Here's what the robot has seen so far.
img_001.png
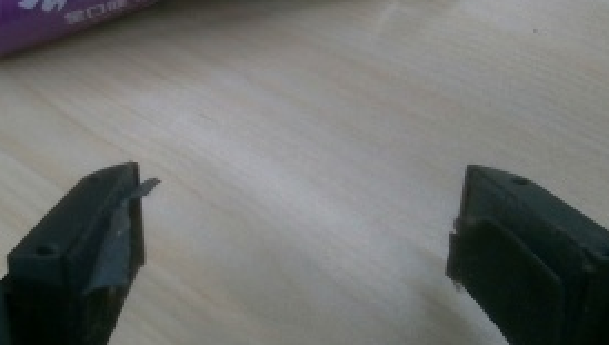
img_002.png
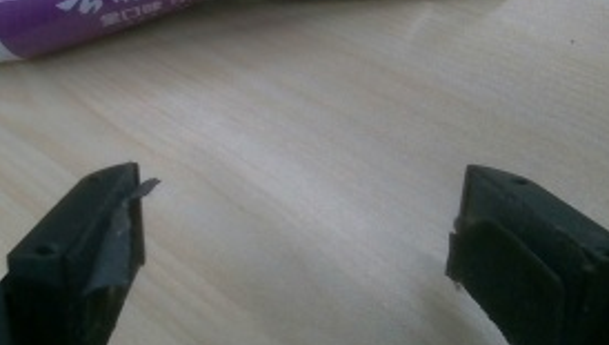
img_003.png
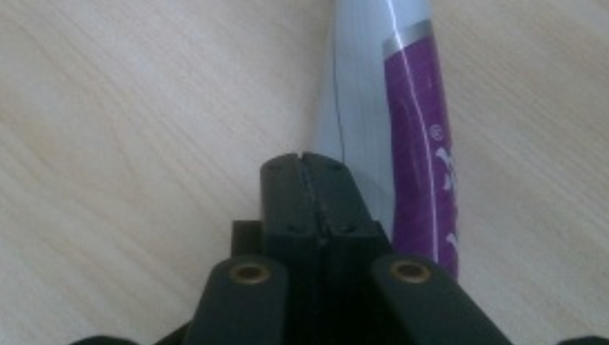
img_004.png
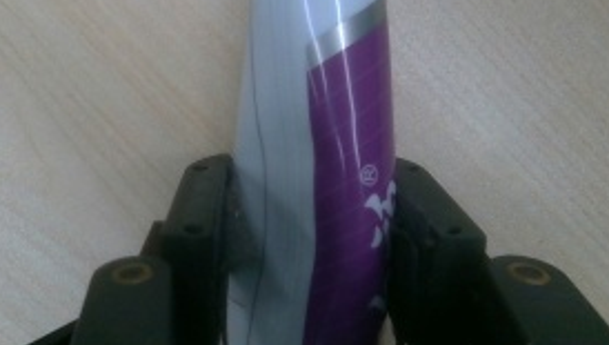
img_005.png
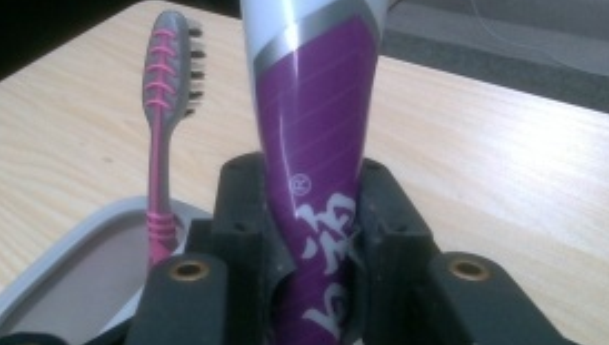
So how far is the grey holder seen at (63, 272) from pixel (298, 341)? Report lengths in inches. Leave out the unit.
3.6
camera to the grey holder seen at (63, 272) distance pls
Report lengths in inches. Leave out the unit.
5.5
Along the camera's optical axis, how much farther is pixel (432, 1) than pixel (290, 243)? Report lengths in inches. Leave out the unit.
65.5
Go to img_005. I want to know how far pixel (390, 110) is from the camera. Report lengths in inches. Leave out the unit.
13.9
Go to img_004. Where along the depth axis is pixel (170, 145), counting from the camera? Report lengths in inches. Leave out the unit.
4.5
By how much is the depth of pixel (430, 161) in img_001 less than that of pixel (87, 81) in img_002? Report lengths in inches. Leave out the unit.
1.0
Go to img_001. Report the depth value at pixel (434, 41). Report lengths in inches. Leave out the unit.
6.2
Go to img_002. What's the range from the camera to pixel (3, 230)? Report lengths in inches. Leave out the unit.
5.6
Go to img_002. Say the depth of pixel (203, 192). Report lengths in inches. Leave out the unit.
5.6
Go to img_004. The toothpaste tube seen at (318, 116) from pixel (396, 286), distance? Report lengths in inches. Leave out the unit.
1.2
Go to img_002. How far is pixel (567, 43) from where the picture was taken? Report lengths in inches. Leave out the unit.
6.1
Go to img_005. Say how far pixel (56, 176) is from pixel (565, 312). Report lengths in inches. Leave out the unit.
12.4
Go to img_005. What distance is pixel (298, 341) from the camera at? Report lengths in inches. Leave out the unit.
3.3
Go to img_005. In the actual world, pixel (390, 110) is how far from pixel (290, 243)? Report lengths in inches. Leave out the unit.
11.1
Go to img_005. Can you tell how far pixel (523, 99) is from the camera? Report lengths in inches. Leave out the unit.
13.9
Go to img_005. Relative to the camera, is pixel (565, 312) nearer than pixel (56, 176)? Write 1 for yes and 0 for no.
1
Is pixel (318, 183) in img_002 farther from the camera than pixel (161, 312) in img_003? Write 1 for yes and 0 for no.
1
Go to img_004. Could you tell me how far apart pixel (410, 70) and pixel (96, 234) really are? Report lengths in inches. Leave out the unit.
3.4
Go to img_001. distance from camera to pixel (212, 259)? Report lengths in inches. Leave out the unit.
5.1
